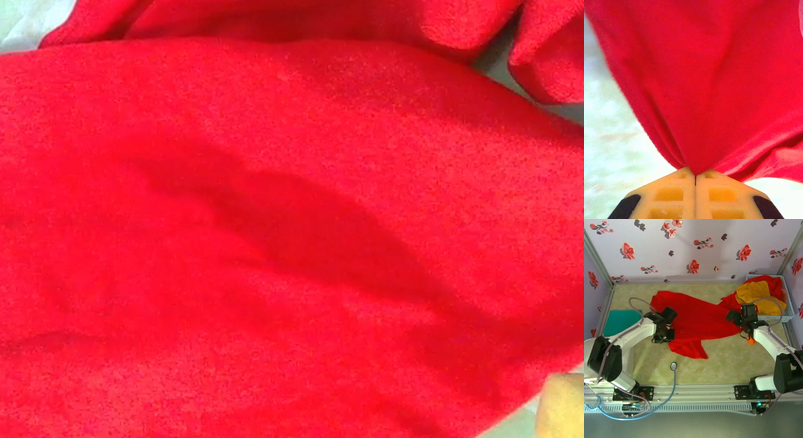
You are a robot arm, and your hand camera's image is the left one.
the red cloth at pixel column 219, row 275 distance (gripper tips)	113 mm
